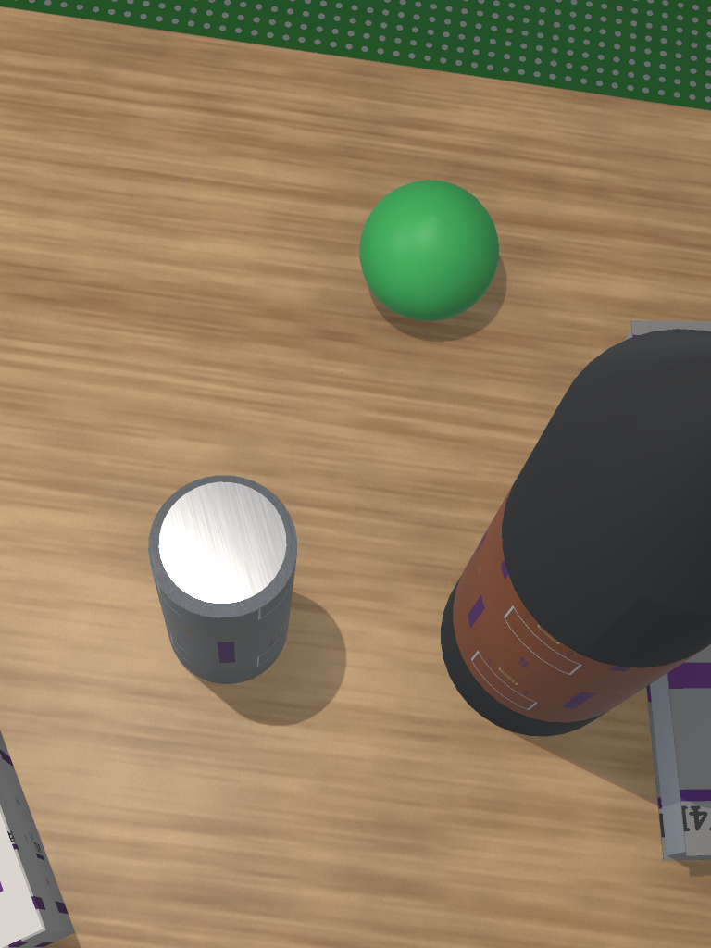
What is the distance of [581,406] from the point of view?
379 mm

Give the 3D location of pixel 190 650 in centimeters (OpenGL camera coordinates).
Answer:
(-6.7, -7.1, -53.4)

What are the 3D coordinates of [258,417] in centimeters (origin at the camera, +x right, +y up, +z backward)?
(-4.6, 2.7, -63.1)

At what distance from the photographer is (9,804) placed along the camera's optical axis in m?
0.508

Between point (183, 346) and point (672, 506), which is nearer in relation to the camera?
point (672, 506)

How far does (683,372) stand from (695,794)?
0.881 feet

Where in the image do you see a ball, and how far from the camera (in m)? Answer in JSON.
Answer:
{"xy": [429, 250], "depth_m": 0.597}

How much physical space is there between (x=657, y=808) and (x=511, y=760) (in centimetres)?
6.7

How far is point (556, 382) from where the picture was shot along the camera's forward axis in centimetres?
64.9

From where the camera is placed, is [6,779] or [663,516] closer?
[663,516]

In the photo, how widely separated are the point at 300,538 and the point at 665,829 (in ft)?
0.676

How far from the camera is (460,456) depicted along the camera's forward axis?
63.2 cm

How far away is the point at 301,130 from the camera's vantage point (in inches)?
26.99

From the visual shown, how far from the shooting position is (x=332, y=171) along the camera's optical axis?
67.9 cm

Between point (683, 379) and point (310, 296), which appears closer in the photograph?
point (683, 379)

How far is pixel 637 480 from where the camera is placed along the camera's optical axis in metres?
0.355

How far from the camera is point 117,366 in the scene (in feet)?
2.081

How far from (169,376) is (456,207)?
157 millimetres
